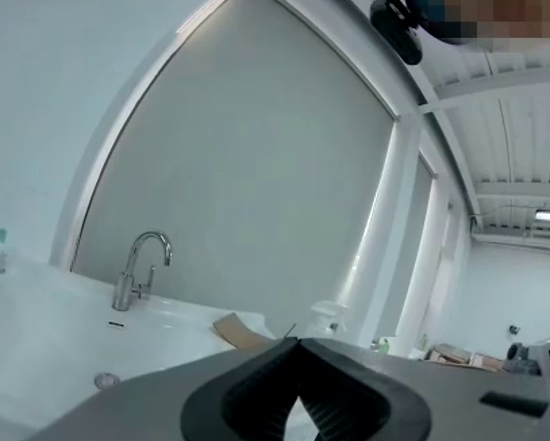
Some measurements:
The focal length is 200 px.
Operator: What's the distance from my viewpoint to pixel (431,171)? (in inches) Format: JSON
Robot: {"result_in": 78.8}
Operator: Depth-wise, pixel (246,81) or pixel (131,131): which comes first? Format: JSON
Robot: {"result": "pixel (131,131)"}
Operator: Pixel (349,134) vs pixel (250,122): is the first one nearer the camera? Format: JSON
Robot: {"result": false}
